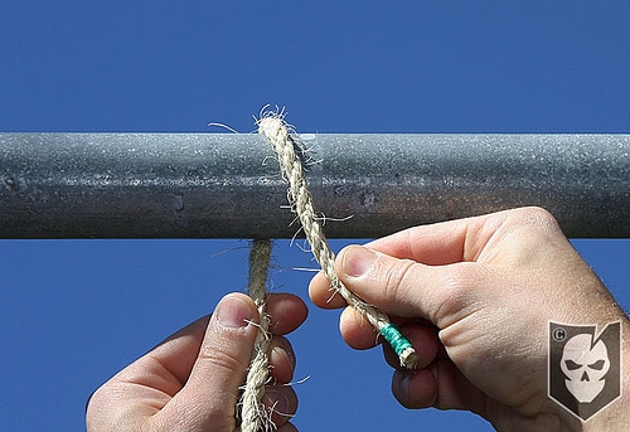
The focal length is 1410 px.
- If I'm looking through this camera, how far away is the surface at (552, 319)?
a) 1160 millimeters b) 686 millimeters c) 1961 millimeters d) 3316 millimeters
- b) 686 millimeters
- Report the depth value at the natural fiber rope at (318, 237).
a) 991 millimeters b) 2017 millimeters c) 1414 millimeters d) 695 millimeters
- d) 695 millimeters
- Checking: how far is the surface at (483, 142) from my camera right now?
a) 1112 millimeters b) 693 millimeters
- b) 693 millimeters
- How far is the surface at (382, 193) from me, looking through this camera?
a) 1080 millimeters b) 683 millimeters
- b) 683 millimeters
